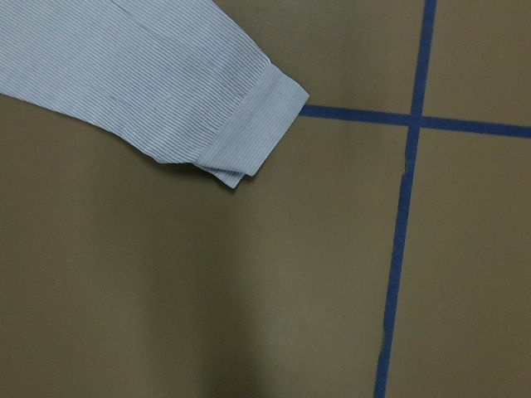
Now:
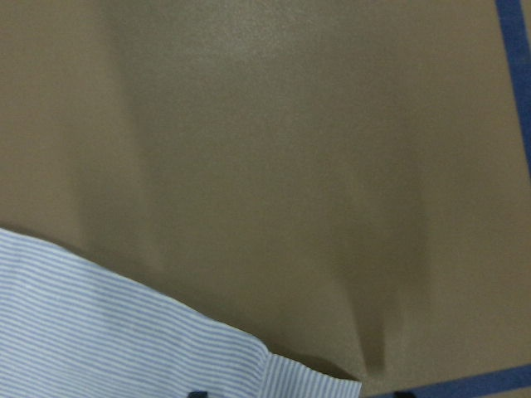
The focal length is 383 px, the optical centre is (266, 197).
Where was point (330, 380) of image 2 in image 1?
[295, 83]
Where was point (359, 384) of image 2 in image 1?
[308, 95]
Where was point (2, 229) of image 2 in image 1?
out of view
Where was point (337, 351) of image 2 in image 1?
[302, 76]
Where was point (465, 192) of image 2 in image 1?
[390, 17]
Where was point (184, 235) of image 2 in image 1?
out of view
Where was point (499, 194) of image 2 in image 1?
[406, 23]
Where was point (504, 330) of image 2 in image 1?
[387, 92]
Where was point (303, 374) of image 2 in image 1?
[282, 79]
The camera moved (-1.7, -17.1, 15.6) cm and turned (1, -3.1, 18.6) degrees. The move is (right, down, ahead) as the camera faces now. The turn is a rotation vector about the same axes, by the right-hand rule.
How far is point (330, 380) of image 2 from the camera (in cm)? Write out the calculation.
Same point in image 1: (295, 83)
Lens distortion: small
Without the rotation = (295, 83) rotated by (-1, 3.1, -18.6) degrees = (279, 83)
Disparity in y = 83 - 380 = -297 px
Pixels from centre = 83 - 197 = -114 px
Depth = (focal length × move down - pixels from centre × move ahead) / disparity = (383 × (-17.1) - (-114) × 15.6) / (-297) = (-6549.3 - (-1778.4)) / (-297) = -4770.9 / (-297) = 16.1 cm
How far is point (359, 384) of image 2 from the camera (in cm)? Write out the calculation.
Same point in image 1: (308, 95)
Lens distortion: small
Without the rotation = (308, 95) rotated by (-1, 3.1, -18.6) degrees = (295, 90)
Disparity in y = 90 - 384 = -294 px
Pixels from centre = 90 - 197 = -107 px
Depth = (focal length × move down - pixels from centre × move ahead) / disparity = (383 × (-17.1) - (-107) × 15.6) / (-294) = (-6549.3 - (-1669.2)) / (-294) = -4880.1 / (-294) = 16.6 cm
